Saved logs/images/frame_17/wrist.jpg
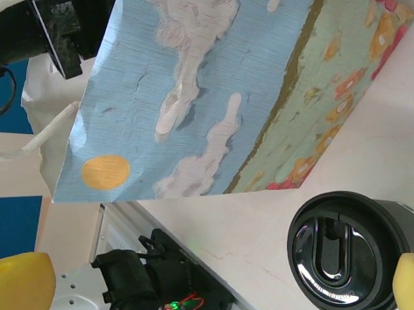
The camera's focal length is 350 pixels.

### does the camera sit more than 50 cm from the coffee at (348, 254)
no

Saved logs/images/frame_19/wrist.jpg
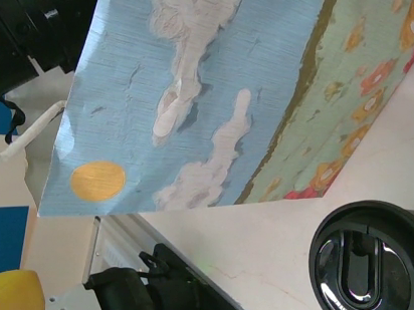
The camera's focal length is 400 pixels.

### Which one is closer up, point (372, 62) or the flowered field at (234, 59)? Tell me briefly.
The flowered field at (234, 59) is nearer the lens.

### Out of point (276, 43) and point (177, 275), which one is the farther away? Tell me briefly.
That would be point (177, 275).

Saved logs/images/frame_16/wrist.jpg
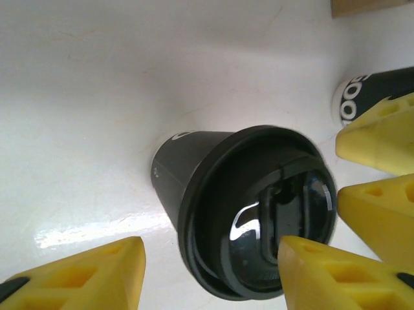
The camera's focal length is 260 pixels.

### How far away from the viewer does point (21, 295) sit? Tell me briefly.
I'd estimate 5.7 cm.

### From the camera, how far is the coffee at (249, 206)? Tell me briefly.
It's about 10.0 cm away.

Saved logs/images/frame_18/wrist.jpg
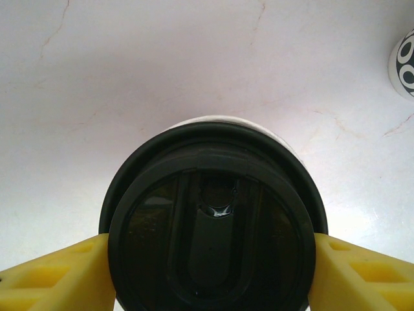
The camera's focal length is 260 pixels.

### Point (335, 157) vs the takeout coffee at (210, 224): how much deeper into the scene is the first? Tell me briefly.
13.6 cm.

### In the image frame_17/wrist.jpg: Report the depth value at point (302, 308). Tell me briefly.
Approximately 38.5 cm.

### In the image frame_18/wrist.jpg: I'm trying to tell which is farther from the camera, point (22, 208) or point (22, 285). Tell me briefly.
Point (22, 208) is deeper.

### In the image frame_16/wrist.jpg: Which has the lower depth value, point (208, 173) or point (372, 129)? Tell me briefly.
point (208, 173)

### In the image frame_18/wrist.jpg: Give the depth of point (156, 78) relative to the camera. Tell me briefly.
About 21.4 cm from the camera.

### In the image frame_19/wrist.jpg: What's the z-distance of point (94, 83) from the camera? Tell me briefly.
19.1 cm, roughly.

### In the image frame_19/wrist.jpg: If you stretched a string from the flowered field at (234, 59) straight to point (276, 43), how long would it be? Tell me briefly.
About 2.8 cm apart.

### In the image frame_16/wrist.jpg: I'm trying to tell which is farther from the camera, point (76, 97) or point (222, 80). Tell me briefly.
Looks like point (222, 80).

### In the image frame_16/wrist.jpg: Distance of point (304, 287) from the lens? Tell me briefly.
Point (304, 287) sits about 7.1 cm away.

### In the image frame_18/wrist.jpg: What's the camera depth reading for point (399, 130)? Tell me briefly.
The camera is 21.6 cm from point (399, 130).

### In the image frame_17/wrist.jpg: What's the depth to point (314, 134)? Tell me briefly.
32.3 cm.

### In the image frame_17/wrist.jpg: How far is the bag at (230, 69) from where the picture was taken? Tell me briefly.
About 20.9 cm.

